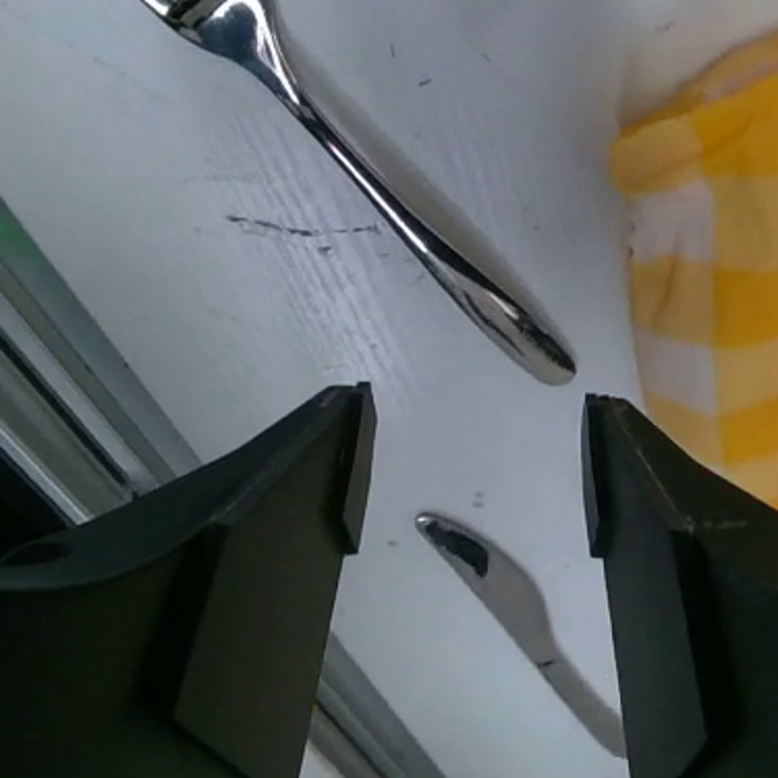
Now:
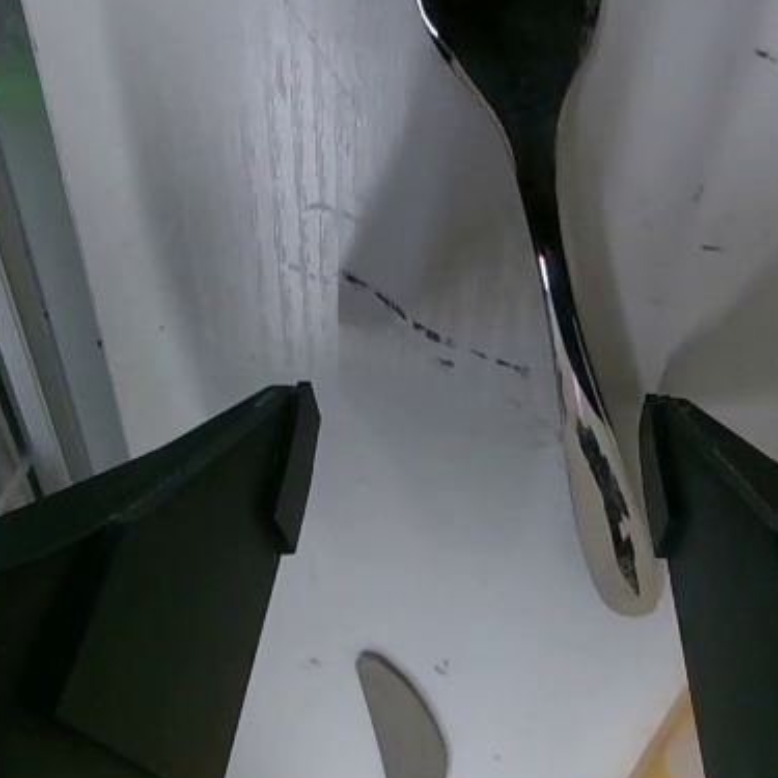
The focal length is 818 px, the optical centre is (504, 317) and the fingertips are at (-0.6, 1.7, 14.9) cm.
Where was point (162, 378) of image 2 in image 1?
[169, 357]
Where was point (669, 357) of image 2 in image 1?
[452, 168]
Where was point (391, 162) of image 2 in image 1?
[210, 129]
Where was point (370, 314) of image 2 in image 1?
[260, 238]
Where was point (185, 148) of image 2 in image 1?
[93, 187]
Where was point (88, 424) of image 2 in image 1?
[148, 431]
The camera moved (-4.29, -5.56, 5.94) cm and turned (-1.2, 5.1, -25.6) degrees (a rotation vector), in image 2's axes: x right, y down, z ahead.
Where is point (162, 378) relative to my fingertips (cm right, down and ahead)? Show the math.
In image 1: (169, 357)
Lens distortion: small
Corrected for the turn = (169, 357) rotated by (1.2, -5.1, 25.6) degrees = (103, 170)
Disparity in y = 170 - 378 = -208 px
Pixels from centre = 170 - 317 = -147 px
Depth = (focal length · move down - pixels from centre · move ahead) / disparity = (818 · (-5.56) - (-147) · 5.94) / (-208) = (-4548.08 - (-873.18)) / (-208) = -3674.9 / (-208) = 17.7 cm
Right of the camera = (x - centre x) · depth / focal length = (162 - 504) · 17.7 / 818 = -7.4 cm
Down from the camera = (y - centre y) · depth / focal length = (378 - 317) · 17.7 / 818 = 1.3 cm
Offset = (right, down, depth) - fingertips = (-7.4, 1.3, 17.7) - (-0.6, 1.7, 14.9) = (-6.8, -0.4, 2.8) cm
Between the fingers? no
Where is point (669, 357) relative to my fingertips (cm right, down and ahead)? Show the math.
In image 1: (452, 168)
Lens distortion: small
Corrected for the turn = (452, 168) rotated by (1.2, -5.1, 25.6) degrees = (455, 126)
Disparity in y = 126 - 357 = -231 px
Pixels from centre = 126 - 317 = -191 px
Depth = (focal length · move down - pixels from centre · move ahead) / disparity = (818 · (-5.56) - (-191) · 5.94) / (-231) = (-4548.08 - (-1134.54)) / (-231) = -3413.54 / (-231) = 14.8 cm
Right of the camera = (x - centre x) · depth / focal length = (669 - 504) · 14.8 / 818 = 3.0 cm
Down from the camera = (y - centre y) · depth / focal length = (357 - 317) · 14.8 / 818 = 0.7 cm
Offset = (right, down, depth) - fingertips = (3.0, 0.7, 14.8) - (-0.6, 1.7, 14.9) = (3.6, -1.0, -0.1) cm
Between the fingers? maybe
